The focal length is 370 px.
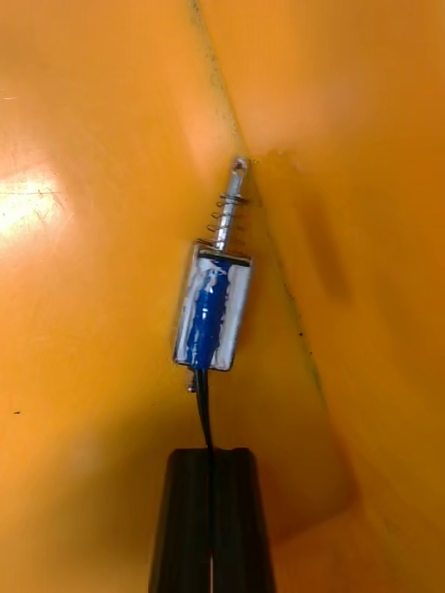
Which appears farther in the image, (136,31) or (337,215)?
(136,31)

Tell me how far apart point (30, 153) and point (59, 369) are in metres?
0.057

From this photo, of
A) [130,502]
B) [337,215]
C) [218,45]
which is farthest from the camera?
[130,502]

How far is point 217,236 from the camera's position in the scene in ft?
0.316

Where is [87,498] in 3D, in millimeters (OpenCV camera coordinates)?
(-37, 62, 107)

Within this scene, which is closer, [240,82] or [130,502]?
[240,82]

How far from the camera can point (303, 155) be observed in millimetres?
71

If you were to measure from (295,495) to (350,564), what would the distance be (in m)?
0.024

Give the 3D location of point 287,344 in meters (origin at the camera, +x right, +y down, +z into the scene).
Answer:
(0.022, 0.017, 0.110)

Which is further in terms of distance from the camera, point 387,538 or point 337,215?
point 387,538

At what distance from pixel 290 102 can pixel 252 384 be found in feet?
0.250

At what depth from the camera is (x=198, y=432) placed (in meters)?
0.109

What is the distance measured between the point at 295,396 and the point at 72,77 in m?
0.107

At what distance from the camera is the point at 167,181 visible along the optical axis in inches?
3.78

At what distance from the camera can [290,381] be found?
4.40 inches

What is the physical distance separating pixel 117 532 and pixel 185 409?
4.5 cm

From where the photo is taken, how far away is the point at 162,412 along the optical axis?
4.19 inches

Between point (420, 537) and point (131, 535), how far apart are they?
0.081 meters

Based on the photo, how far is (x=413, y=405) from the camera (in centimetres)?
6.8

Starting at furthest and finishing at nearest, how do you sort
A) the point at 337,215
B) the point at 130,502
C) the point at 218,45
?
the point at 130,502 > the point at 218,45 > the point at 337,215

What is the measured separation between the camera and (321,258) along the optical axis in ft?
0.268

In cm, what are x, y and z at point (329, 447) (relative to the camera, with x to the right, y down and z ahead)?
(3.8, 5.2, 11.8)

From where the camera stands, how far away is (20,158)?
0.293 feet
